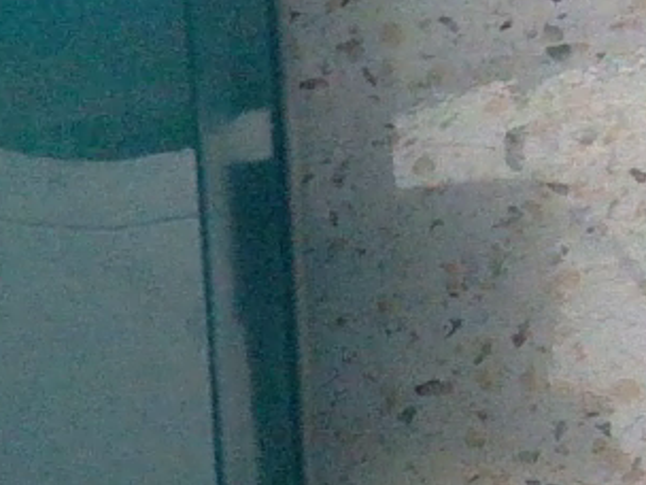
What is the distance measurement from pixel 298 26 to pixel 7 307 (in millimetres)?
58

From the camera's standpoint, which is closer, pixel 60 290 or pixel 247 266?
pixel 247 266

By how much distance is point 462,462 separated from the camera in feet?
0.38

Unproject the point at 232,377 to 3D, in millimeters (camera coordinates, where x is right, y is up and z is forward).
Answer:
(-7, -10, 60)

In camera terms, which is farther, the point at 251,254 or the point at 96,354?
the point at 96,354

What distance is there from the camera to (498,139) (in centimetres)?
11.4

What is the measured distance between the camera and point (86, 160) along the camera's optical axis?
0.12 metres

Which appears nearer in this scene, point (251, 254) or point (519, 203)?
point (251, 254)

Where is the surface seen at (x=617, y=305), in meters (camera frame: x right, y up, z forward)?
(0.038, -0.008, 0.112)

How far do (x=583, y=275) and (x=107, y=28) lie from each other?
73 mm

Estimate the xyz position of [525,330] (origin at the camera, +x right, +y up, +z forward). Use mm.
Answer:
(27, -12, 113)

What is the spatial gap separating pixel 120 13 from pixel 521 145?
57mm

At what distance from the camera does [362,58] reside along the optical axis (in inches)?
4.59

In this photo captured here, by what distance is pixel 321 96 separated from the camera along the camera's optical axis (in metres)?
0.12

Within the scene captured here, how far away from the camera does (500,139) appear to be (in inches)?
4.49

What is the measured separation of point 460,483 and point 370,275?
0.03 meters

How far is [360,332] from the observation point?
0.382ft

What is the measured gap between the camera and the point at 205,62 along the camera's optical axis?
0.06 metres

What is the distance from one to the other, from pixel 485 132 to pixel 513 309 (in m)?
0.02

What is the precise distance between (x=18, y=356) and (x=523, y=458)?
7.4cm

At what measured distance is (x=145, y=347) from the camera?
0.12m
